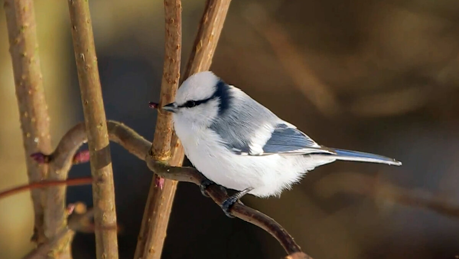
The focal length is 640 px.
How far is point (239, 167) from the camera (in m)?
0.31
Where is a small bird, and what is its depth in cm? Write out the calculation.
Pixel: (245, 141)
Endpoints: (150, 104), (399, 164)
Size in the image = √((399 − 150)² + (164 − 104)²) = 256 px
True size ≈ 12.8 cm
Distance = focal length × true size ÷ size in the image = 640 × 12.8 ÷ 256 = 32.0 cm
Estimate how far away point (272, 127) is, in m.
0.34
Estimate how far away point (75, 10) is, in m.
0.26
